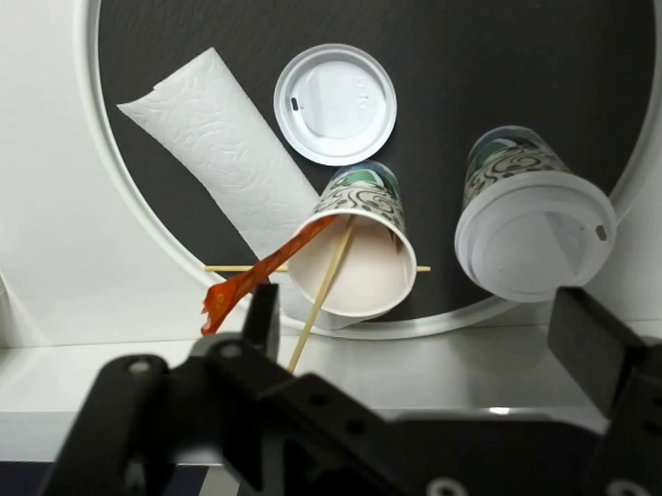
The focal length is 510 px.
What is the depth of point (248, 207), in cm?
41.3
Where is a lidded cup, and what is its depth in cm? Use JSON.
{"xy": [532, 211], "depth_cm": 28.1}
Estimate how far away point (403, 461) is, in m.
0.074
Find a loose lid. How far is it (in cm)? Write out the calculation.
Location: (335, 104)
Opposite edges: (275, 114), (395, 95)
Span in pixels = sqrt((395 - 275)^2 + (114 - 95)^2) = 121 px
Actual span ≈ 9.2 cm
Depth = focal length * actual span / span in pixels = 510 * 9.2 / 121 = 38.8 cm
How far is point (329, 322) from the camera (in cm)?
49.6
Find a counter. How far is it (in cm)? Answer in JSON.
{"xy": [33, 207], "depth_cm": 50.6}
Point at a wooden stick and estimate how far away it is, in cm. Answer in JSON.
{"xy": [321, 295], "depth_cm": 35.9}
